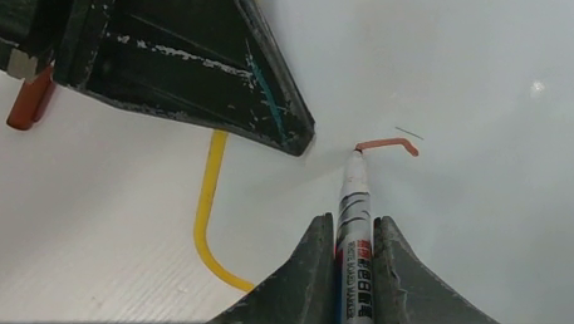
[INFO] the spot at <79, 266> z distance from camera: 29.0 cm
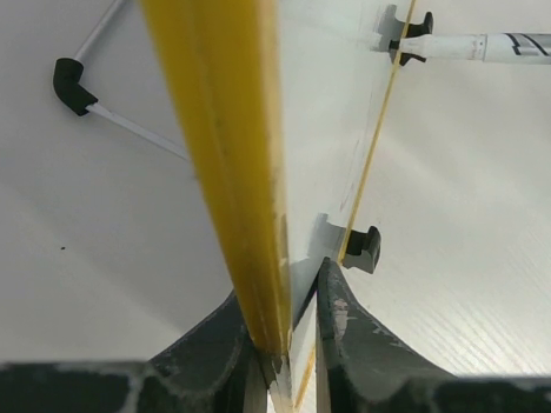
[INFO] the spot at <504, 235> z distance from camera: 33.7 cm
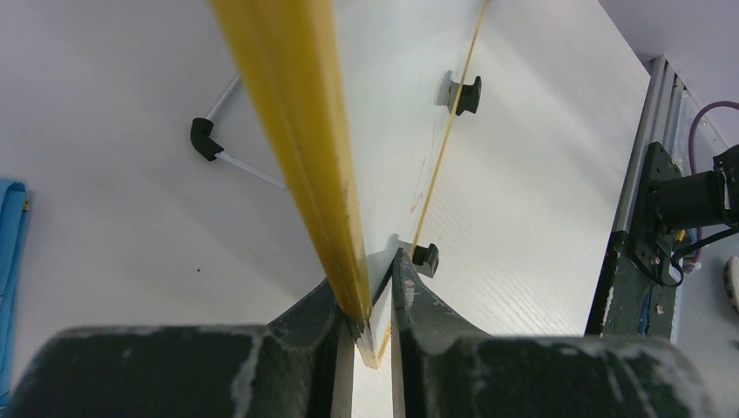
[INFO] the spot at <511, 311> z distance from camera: 30.4 cm
